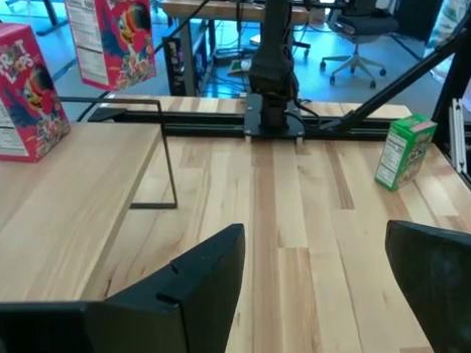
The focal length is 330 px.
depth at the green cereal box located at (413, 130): 52.4 centimetres
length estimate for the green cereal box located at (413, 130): 13.6 centimetres
